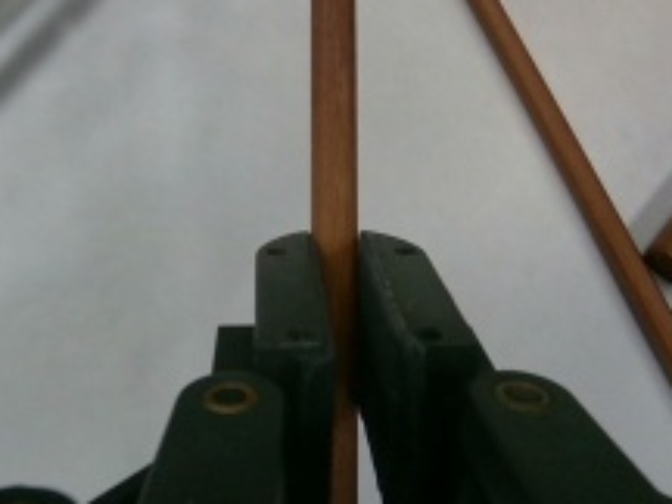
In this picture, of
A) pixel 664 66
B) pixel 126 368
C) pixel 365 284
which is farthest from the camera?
pixel 664 66

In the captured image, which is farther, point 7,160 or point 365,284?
point 7,160

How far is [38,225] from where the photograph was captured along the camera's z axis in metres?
0.160

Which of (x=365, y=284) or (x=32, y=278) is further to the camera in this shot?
(x=32, y=278)

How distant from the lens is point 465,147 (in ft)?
0.569

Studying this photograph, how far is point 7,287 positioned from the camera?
0.157 metres

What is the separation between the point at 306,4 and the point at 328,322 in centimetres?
11.9

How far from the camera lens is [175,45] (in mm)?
169

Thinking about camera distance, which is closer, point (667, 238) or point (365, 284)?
point (365, 284)

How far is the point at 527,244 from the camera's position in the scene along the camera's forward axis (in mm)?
172

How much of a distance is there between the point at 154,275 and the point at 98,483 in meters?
0.051

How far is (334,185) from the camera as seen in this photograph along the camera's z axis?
0.097m

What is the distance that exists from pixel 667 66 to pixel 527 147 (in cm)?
4.4

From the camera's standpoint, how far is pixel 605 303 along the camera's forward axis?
0.564 feet

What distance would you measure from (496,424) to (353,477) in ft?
0.102

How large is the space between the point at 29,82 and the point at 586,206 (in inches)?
5.67

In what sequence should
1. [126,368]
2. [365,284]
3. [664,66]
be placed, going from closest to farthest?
[365,284] → [126,368] → [664,66]

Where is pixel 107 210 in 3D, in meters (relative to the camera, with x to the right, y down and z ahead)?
(-0.057, -0.010, 0.162)

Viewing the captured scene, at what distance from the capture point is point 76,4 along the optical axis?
0.167 m

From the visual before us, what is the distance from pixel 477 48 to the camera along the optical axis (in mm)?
177

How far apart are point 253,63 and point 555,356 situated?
0.104 metres

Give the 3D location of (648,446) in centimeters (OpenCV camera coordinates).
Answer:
(7.4, 4.7, 16.9)

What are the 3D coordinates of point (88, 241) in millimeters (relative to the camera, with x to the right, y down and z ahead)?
(-61, -3, 161)
